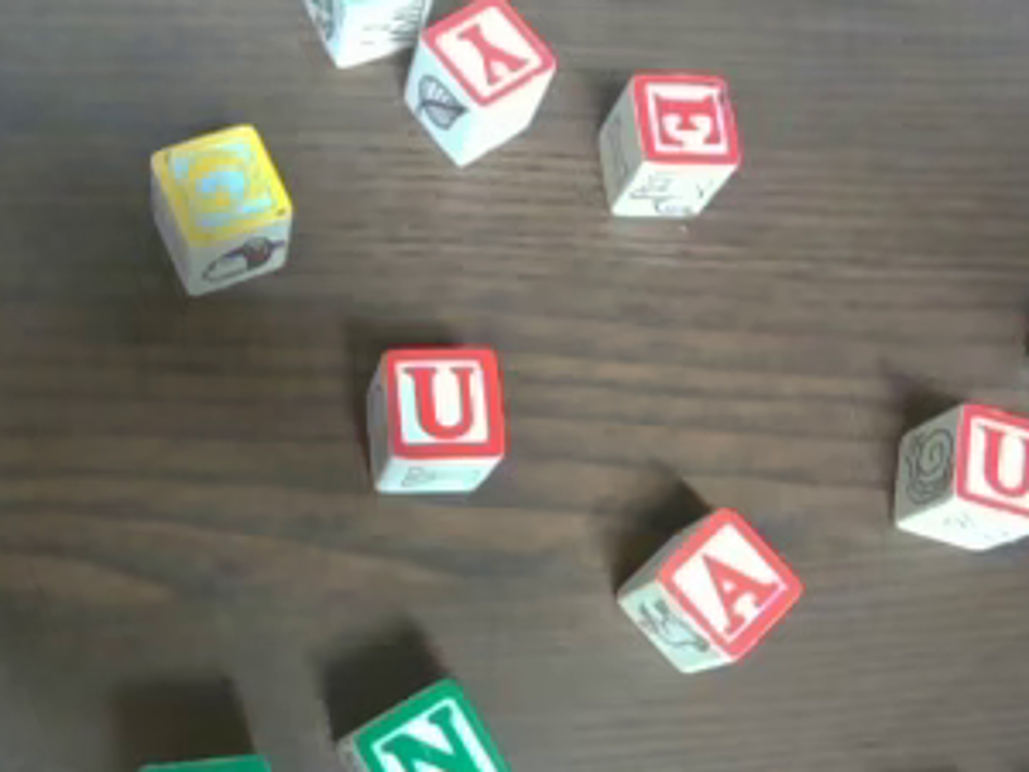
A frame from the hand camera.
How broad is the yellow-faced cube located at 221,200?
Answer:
Maybe 35 mm.
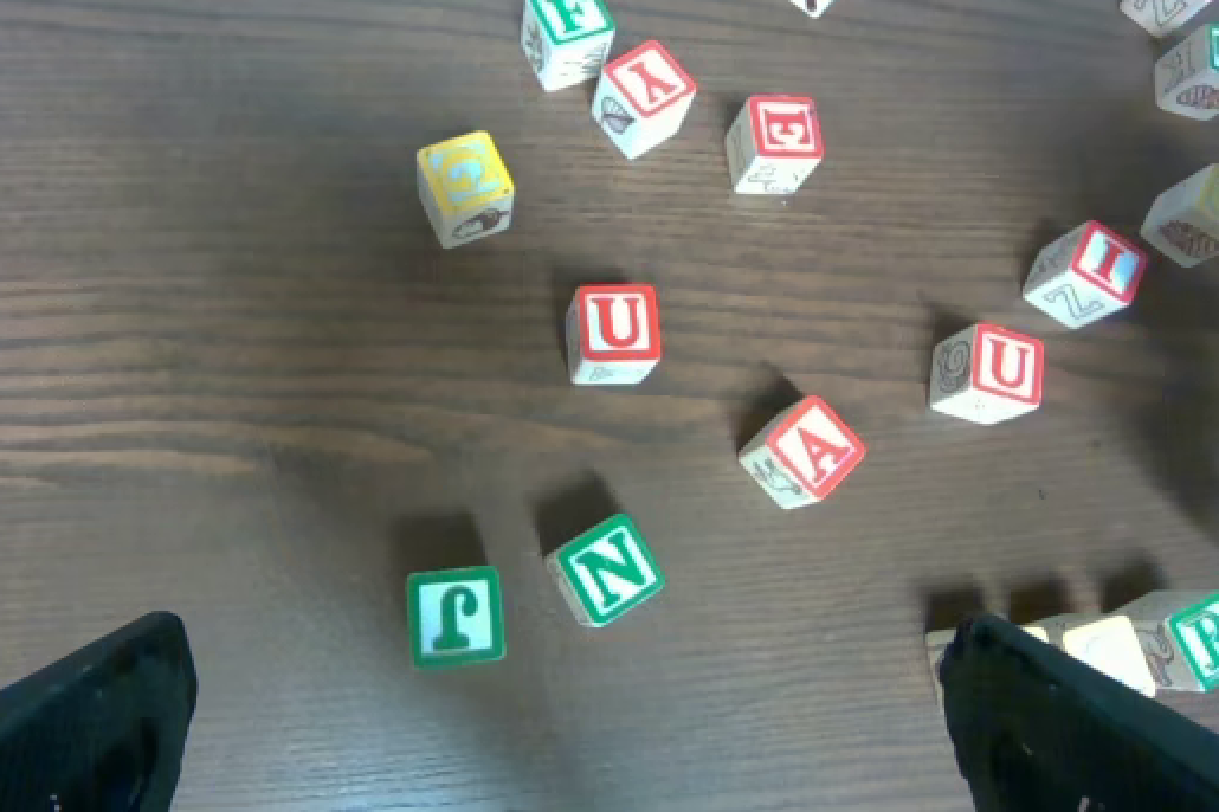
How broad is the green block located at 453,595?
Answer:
Maybe 31 mm.
